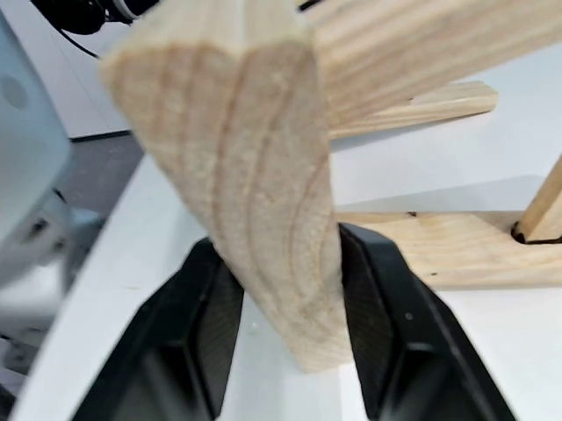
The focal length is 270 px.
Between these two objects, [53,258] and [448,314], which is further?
[53,258]

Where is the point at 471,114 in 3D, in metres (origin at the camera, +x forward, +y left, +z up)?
(0.280, -0.197, 0.115)

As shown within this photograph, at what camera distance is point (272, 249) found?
0.210 ft

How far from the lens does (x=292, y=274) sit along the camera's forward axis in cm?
7.1

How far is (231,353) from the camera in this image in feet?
0.235

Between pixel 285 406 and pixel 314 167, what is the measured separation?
11.3 cm

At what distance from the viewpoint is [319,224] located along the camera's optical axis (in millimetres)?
62

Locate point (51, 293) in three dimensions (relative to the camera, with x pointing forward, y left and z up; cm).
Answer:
(24.7, 21.7, -6.5)

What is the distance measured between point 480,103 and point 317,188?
0.312 m

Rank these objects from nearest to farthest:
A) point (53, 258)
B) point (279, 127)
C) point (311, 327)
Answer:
1. point (279, 127)
2. point (311, 327)
3. point (53, 258)

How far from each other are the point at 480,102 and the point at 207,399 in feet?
1.133

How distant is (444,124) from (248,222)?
296 millimetres

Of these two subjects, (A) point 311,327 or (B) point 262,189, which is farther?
(A) point 311,327

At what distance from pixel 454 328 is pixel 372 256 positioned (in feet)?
0.076

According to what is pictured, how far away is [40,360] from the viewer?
0.162 m

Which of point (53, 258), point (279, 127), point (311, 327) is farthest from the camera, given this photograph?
point (53, 258)

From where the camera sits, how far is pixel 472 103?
0.272m

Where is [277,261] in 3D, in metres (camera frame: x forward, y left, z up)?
(0.067, 0.002, -0.010)

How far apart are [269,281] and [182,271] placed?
0.022 m

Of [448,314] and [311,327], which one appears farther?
[311,327]

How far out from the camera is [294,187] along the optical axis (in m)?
0.056

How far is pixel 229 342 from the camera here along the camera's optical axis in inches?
2.78

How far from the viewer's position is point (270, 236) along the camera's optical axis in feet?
0.202
